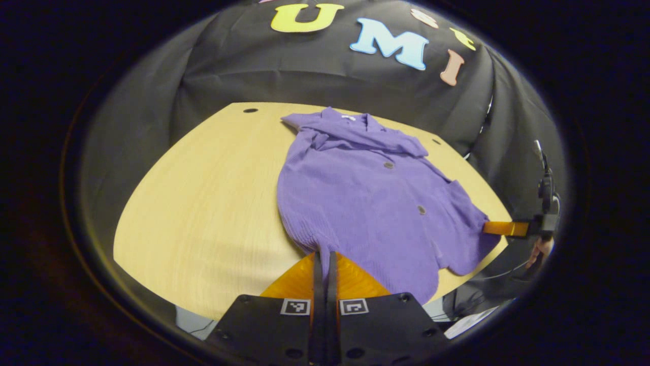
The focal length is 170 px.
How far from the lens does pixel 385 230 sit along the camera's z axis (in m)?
0.22

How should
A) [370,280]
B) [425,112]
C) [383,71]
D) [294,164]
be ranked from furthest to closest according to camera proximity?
1. [425,112]
2. [383,71]
3. [294,164]
4. [370,280]

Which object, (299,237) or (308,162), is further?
(308,162)

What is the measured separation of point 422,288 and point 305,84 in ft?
2.85

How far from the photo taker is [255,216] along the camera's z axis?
0.21 meters

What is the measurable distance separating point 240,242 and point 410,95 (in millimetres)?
962

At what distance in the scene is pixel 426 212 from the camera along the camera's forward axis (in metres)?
0.26

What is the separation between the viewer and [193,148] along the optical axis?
0.999ft

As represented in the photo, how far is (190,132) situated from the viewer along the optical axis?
362 millimetres

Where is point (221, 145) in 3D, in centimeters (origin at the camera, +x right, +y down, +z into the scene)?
(-25.1, -11.5, 32.9)

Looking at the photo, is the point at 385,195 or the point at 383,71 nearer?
the point at 385,195

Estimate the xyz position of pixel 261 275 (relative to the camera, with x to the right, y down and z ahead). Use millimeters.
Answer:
(-70, 114, 147)

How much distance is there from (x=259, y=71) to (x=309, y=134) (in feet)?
2.01

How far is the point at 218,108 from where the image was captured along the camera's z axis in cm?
66.8

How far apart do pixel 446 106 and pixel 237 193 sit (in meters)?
1.12

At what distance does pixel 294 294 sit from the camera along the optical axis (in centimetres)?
8.1

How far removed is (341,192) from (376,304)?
0.21 meters

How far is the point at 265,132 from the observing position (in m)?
0.40

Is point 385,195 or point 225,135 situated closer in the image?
point 385,195

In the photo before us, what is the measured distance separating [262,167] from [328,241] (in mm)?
199

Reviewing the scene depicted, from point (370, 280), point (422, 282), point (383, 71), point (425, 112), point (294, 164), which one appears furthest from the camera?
point (425, 112)

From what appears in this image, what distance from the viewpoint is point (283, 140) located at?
1.249 ft

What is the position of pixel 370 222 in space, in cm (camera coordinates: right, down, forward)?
(6.9, 6.0, 22.7)
